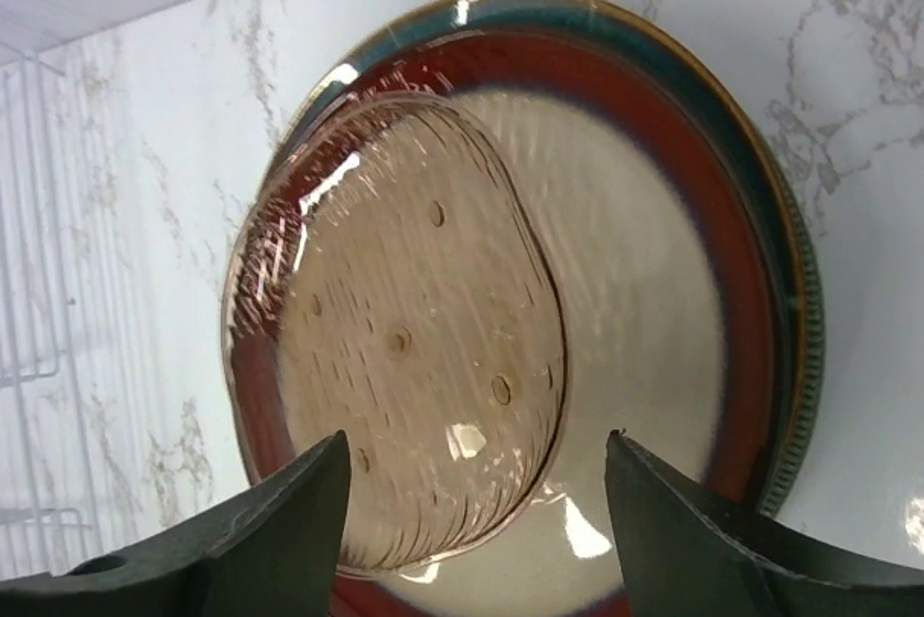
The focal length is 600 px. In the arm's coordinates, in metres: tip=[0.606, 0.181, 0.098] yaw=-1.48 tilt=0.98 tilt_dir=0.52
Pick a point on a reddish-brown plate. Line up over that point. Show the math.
Reddish-brown plate: at (655, 351)
Spot straight below the gripper: (536, 436)
Error right in the image ≈ 0.035 m
Error up in the image ≈ 0.025 m
Image right, in the arm's axes = (cos(yaw), sin(yaw)) = (cos(-1.48), sin(-1.48)) = (0.091, -0.996)
Image up, in the arm's axes = (-sin(yaw), cos(yaw)) = (0.996, 0.091)
Move = error right × image right + error up × image up = 0.035 × (0.091, -0.996) + 0.025 × (0.996, 0.091) = (0.028, -0.033) m
Goal = tip + move = (0.606, 0.181) + (0.028, -0.033) = (0.634, 0.148) m
Length of the move = √(0.028² + (-0.033)²) = 0.043 m
Lined up before the move (within 0.02 m)? 0.043 ≥ 0.02, so no
